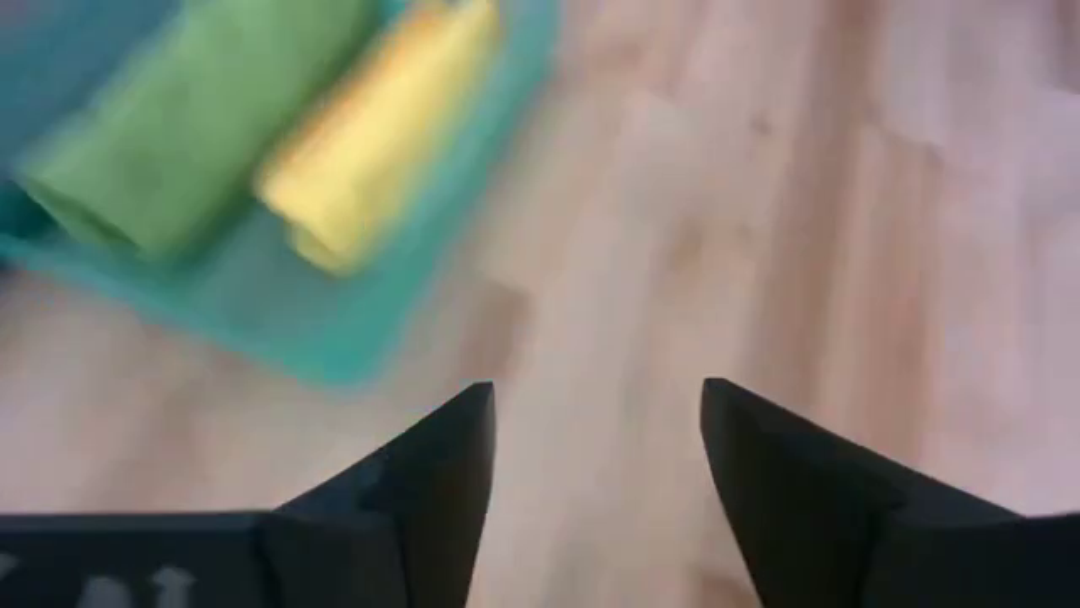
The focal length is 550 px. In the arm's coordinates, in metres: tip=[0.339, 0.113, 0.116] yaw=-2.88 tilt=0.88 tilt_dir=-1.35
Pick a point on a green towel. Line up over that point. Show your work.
Green towel: pixel (137, 171)
Going straight down, the gripper lands at: (559, 515)
Error right in the picture ≈ -0.173 m
Error up in the picture ≈ 0.121 m
Picture right, in the arm's axes = (cos(yaw), sin(yaw)) = (cos(-2.88), sin(-2.88)) = (-0.966, -0.259)
Picture up, in the arm's axes = (-sin(yaw), cos(yaw)) = (0.259, -0.966)
Move = error right * picture right + error up * picture up = -0.173 * (-0.966, -0.259) + 0.121 * (0.259, -0.966) = (0.198, -0.072) m
New position = tip + move = (0.339, 0.113) + (0.198, -0.072) = (0.537, 0.041) m
Distance to move = sqrt(0.198^2 + (-0.072)^2) = 0.211 m
Lined up before the move (within 0.02 m)? 0.211 >= 0.02, so no
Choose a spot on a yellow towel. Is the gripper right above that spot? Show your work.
Yellow towel: pixel (340, 179)
Going straight down, the gripper lands at: (559, 515)
Error right in the picture ≈ -0.095 m
Error up in the picture ≈ 0.128 m
Picture right, in the arm's axes = (cos(yaw), sin(yaw)) = (cos(-2.88), sin(-2.88)) = (-0.966, -0.259)
Picture up, in the arm's axes = (-sin(yaw), cos(yaw)) = (0.259, -0.966)
Move = error right * picture right + error up * picture up = -0.095 * (-0.966, -0.259) + 0.128 * (0.259, -0.966) = (0.125, -0.099) m
New position = tip + move = (0.339, 0.113) + (0.125, -0.099) = (0.464, 0.014) m
Distance to move = sqrt(0.125^2 + (-0.099)^2) = 0.159 m
Lined up (within 0.02 m)? 0.159 >= 0.02, so no
